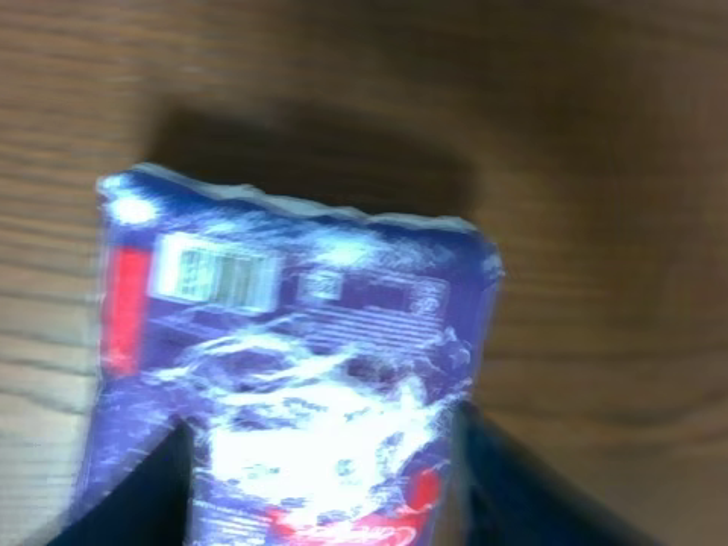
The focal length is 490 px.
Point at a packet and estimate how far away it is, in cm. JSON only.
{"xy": [294, 310], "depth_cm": 13.5}
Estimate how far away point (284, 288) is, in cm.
13.3
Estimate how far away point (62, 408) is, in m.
0.201
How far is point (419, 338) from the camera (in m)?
0.141
